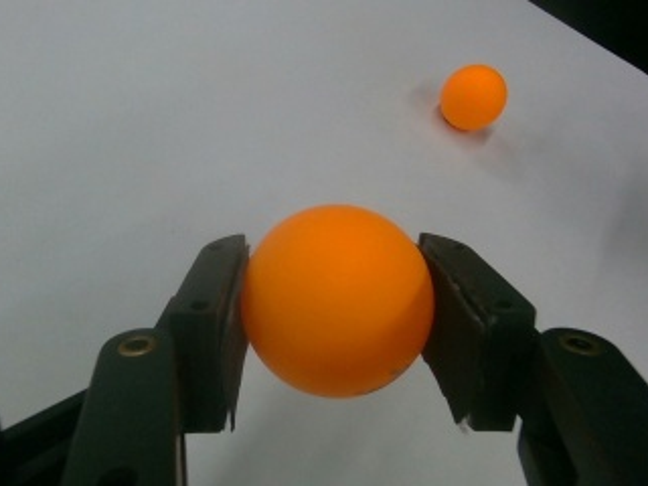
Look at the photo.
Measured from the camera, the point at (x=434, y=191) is 10.2 in away.
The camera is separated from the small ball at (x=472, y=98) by 10.7 in.
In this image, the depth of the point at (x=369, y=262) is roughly 2.8 in.
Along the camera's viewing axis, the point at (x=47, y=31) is 9.2 in out.
